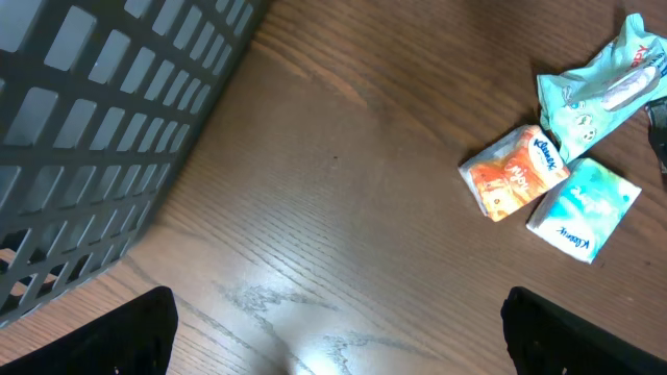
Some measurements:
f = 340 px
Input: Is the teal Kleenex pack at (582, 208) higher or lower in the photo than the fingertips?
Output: In the photo, the teal Kleenex pack at (582, 208) appears higher than the fingertips.
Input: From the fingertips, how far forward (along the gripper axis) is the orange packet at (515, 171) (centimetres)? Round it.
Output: Around 18 centimetres forward.
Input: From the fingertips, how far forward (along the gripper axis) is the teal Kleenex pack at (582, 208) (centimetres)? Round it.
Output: Around 17 centimetres forward.
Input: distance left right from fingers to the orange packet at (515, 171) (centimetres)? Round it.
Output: Maybe 15 centimetres right.
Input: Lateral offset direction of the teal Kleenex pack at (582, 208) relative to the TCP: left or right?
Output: Right, no doubt.
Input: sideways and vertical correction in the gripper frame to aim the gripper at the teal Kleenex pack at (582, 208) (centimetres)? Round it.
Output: You'd move 20 centimetres right and 6 centimetres down.
